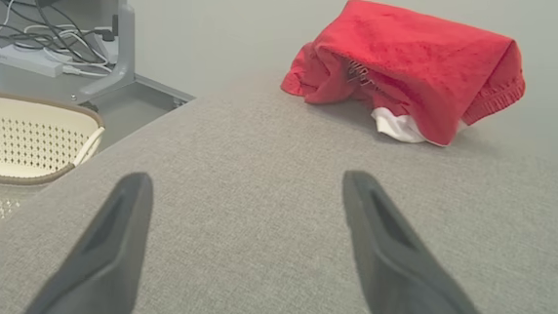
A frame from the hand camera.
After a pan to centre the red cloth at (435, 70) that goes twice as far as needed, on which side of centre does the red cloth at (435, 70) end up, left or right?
left
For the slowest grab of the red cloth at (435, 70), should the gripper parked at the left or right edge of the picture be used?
left
